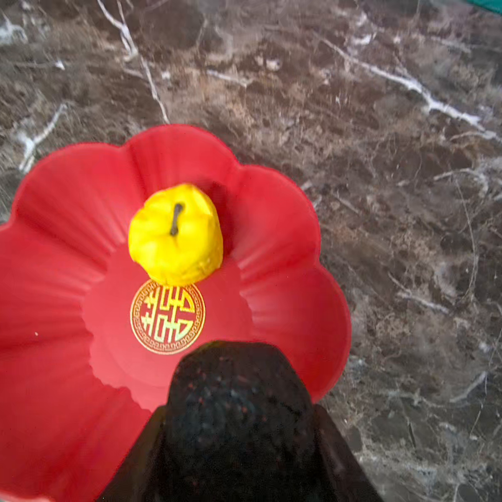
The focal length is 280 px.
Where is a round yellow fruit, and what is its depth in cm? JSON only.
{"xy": [173, 234], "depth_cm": 17.9}
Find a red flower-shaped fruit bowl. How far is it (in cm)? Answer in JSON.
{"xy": [73, 337], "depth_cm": 21.3}
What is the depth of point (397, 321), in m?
0.243
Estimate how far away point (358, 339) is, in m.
0.237
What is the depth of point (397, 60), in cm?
30.4
